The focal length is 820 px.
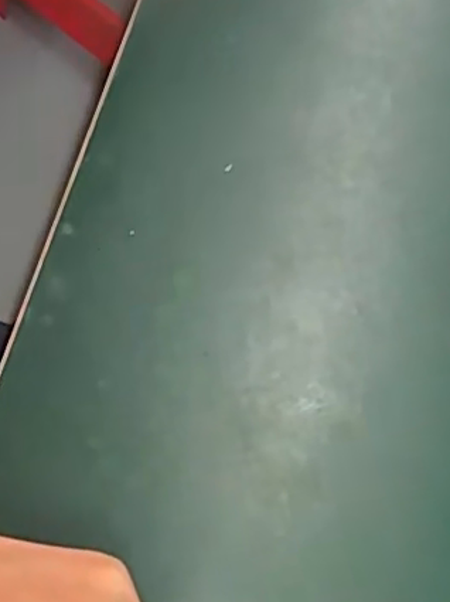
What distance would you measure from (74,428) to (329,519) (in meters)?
0.080

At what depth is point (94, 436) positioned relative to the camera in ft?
0.823

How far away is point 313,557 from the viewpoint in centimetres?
25.1

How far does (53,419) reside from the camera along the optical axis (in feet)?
0.818

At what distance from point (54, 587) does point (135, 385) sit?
7.0 centimetres

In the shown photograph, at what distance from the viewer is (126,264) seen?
268 millimetres

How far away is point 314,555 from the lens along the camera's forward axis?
252 mm

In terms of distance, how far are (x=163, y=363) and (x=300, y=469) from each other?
0.052 m

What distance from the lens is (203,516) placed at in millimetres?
252

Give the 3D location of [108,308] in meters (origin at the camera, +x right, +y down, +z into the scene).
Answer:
(-0.038, 0.002, 0.262)

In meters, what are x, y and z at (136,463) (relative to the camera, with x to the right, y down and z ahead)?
(-0.027, 0.048, 0.251)

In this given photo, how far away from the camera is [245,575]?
0.247m

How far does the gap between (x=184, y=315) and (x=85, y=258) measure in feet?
0.122

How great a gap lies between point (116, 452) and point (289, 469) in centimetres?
5.2

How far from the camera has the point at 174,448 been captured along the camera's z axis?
0.837 ft

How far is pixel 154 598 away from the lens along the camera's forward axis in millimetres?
242

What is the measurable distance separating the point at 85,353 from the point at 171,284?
0.120ft

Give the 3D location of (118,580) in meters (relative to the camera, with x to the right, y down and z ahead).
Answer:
(-0.027, 0.069, 0.212)
